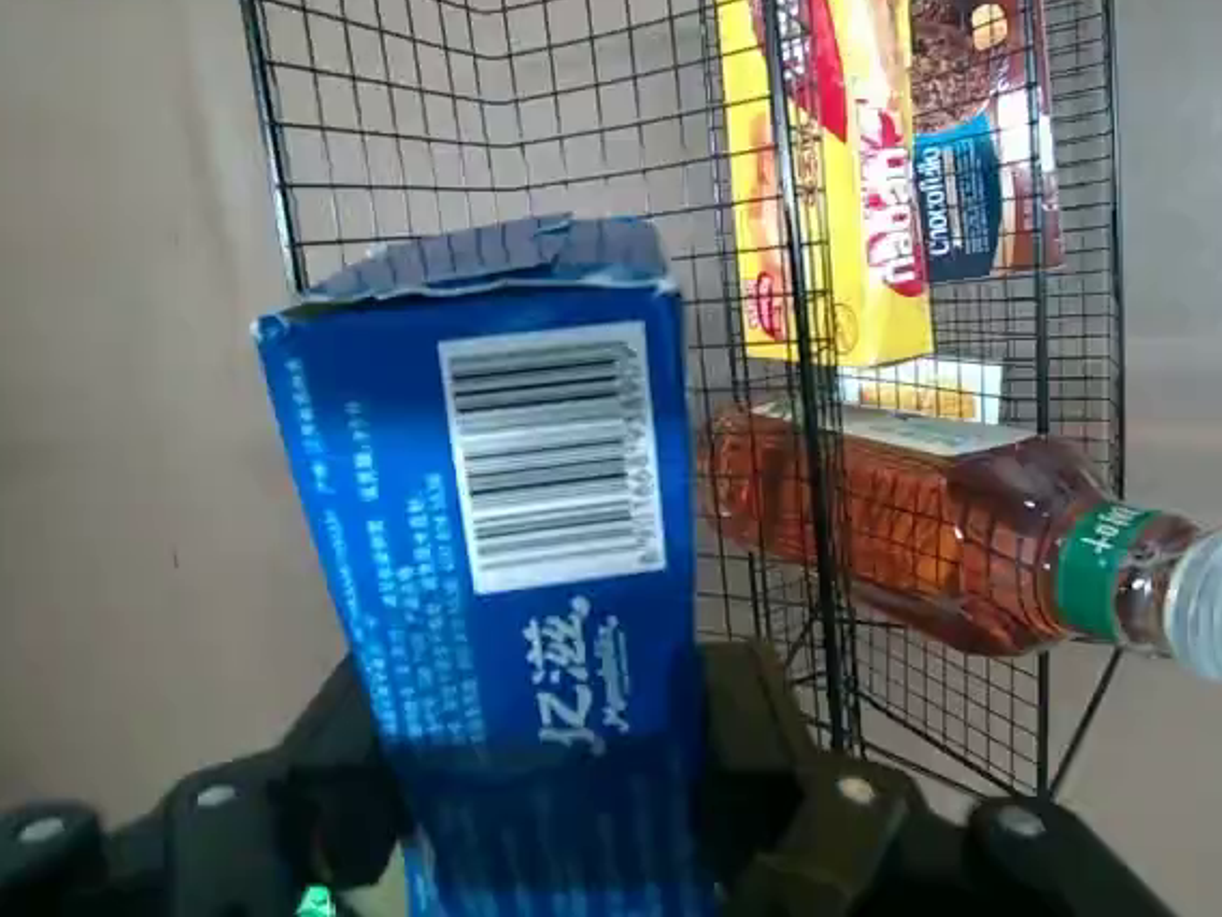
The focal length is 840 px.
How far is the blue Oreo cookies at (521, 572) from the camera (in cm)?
9.9
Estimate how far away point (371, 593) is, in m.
0.097
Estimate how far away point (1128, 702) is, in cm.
53.3
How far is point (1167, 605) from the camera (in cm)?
22.2
